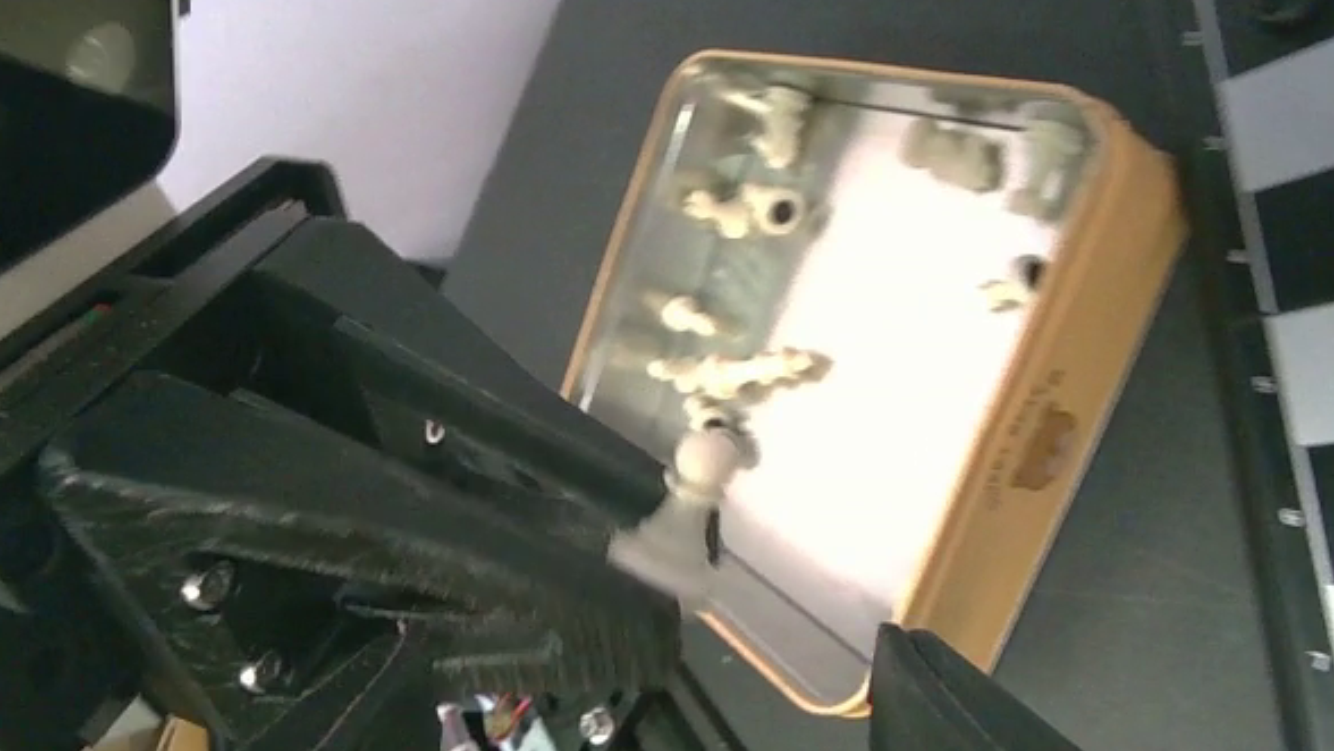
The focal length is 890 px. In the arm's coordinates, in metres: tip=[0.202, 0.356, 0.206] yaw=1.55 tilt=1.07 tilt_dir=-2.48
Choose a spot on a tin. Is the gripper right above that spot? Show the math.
Tin: pixel (1060, 389)
Going straight down, the gripper lands at: (1262, 651)
Offset right in the picture: about -0.026 m
Offset up in the picture: about 0.067 m
Picture right, in the arm's axes = (cos(yaw), sin(yaw)) = (cos(1.55), sin(1.55)) = (0.021, 1.000)
Picture up, in the arm's axes = (-sin(yaw), cos(yaw)) = (-1.000, 0.021)
Move = offset right * picture right + offset up * picture up = -0.026 * (0.021, 1.000) + 0.067 * (-1.000, 0.021) = (-0.068, -0.025) m
Target = tip + move = (0.202, 0.356) + (-0.068, -0.025) = (0.134, 0.331) m
Length of the move = sqrt((-0.068)^2 + (-0.025)^2) = 0.072 m
Lined up (within 0.02 m)? 0.072 >= 0.02, so no
